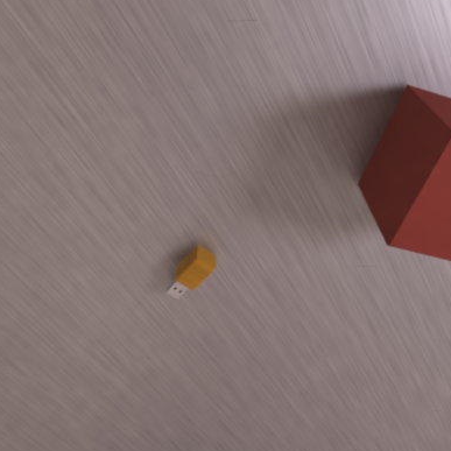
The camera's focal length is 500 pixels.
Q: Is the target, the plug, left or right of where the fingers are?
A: left
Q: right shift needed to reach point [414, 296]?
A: yep
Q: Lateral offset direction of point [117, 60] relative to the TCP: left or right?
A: left
